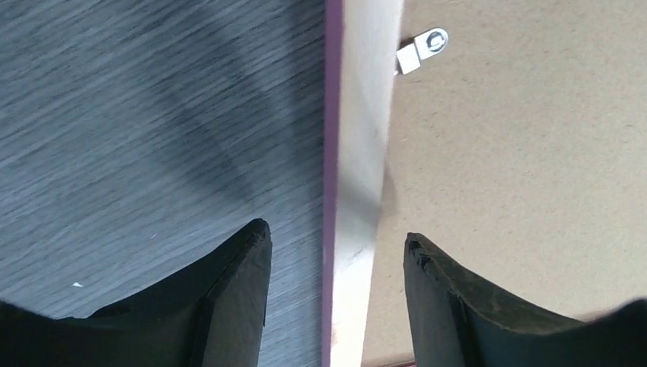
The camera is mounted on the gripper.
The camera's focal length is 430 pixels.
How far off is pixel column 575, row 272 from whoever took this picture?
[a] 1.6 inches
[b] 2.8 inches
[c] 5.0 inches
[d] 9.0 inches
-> [d]
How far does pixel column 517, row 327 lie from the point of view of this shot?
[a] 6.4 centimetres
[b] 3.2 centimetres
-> [a]
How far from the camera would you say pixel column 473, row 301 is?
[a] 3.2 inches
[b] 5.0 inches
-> [a]
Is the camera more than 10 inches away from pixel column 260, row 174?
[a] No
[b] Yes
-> [a]
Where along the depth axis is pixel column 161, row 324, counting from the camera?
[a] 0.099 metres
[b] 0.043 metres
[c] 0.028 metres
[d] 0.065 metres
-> [d]
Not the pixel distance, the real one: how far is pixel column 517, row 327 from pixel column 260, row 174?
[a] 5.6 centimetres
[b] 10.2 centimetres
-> [b]
